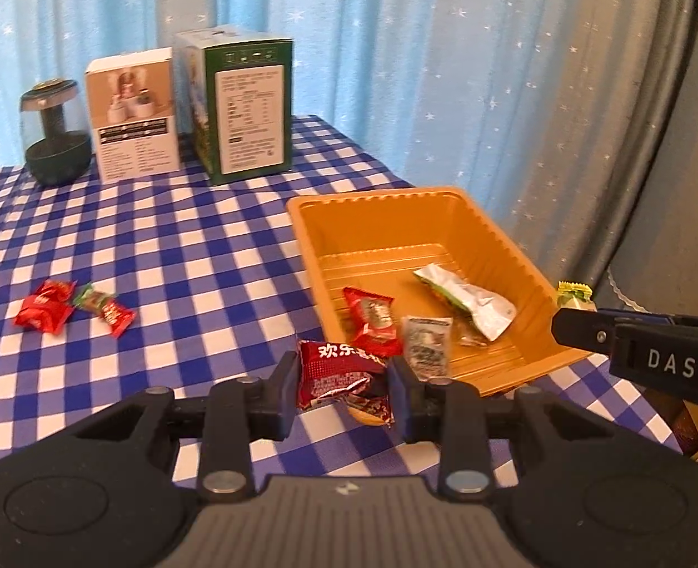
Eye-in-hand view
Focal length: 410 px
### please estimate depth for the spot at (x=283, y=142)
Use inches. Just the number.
22.8

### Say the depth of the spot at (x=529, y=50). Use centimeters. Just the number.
84.7

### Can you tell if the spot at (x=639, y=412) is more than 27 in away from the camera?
No.

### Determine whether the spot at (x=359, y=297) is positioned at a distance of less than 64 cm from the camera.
Yes.

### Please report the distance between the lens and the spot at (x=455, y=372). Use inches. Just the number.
14.0

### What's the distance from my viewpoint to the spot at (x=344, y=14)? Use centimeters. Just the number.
76.5

